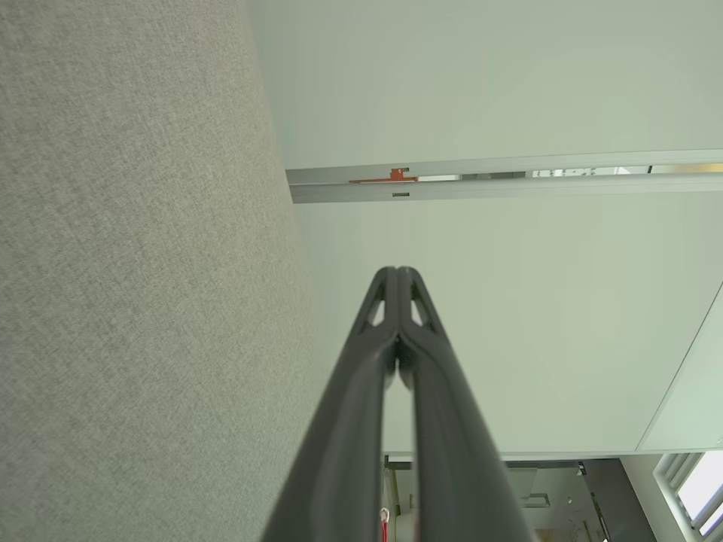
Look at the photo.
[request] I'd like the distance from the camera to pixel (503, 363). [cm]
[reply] Approximately 98.0 cm.
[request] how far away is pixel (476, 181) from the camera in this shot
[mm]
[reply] Approximately 712 mm.
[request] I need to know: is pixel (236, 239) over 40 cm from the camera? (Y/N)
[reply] N.
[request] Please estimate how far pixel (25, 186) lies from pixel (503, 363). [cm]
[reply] Approximately 102.4 cm.
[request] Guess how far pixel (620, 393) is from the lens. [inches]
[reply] Approximately 39.5 in.
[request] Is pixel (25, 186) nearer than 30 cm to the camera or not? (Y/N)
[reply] Y.
